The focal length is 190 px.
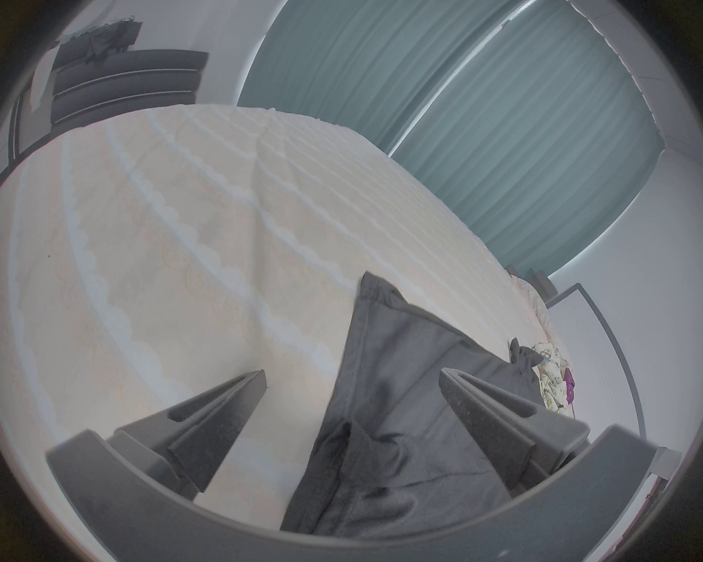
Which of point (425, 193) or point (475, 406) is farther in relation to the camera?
point (425, 193)

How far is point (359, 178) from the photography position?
41.0 centimetres

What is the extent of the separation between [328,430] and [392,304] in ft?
0.42

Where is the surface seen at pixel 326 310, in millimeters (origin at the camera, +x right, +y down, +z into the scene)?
(-20, 25, 158)

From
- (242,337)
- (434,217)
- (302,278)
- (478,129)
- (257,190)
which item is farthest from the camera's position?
(478,129)

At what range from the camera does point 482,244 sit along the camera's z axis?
1.00 meters

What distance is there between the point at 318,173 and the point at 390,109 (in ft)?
4.27

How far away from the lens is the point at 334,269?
0.19m

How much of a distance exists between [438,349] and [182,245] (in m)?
0.26

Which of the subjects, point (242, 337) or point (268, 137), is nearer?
point (242, 337)

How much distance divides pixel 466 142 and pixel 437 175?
325 millimetres

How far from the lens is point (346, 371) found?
0.13m

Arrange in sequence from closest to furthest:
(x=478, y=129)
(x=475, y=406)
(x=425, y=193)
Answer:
1. (x=475, y=406)
2. (x=425, y=193)
3. (x=478, y=129)

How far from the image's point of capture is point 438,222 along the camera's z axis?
582 mm

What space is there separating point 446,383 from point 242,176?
10.86 inches

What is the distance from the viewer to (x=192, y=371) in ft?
0.26

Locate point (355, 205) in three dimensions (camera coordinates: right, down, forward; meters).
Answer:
(0.009, -0.127, 0.306)

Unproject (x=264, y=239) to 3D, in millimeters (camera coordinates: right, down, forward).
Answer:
(-78, -37, 163)

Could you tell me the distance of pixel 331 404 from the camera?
0.11 meters

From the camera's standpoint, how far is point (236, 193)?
0.17 m

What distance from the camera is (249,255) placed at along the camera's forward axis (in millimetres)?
144

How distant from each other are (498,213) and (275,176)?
1.63 meters
